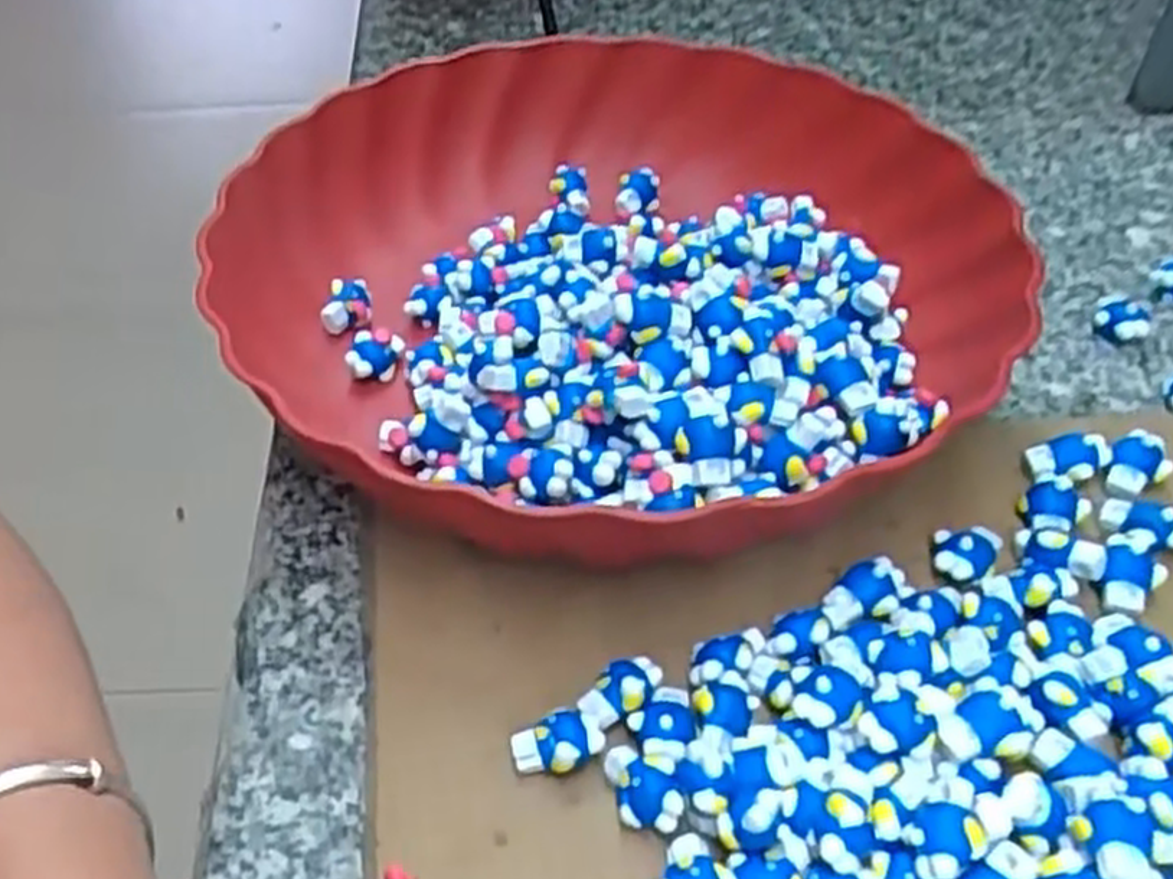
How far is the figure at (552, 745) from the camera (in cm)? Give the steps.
Opposite edges: (515, 769), (597, 723)
Real size ≈ 2.3 cm
Apparent size = √((597 − 515)² + (769 − 723)²) = 94 px
Focal length ≈ 1140 px
Distance from the camera = focal length × real size ÷ apparent size = 1140 × 2.3 ÷ 94 = 27.9 cm
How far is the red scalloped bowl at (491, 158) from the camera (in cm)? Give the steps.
Opposite edges: (197, 304), (1042, 304)
Real size ≈ 27.6 cm
Apparent size = 1042 − 197 = 845 px
Distance from the camera = focal length × real size ÷ apparent size = 1140 × 27.6 ÷ 845 = 37.2 cm
